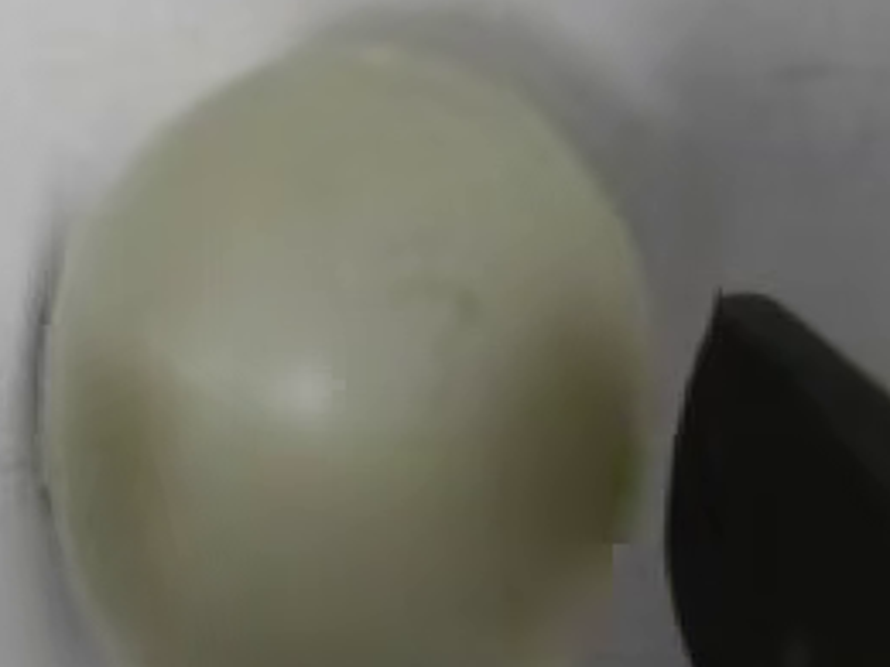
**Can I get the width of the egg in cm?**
approx. 5.5 cm

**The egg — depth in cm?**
approx. 11.8 cm

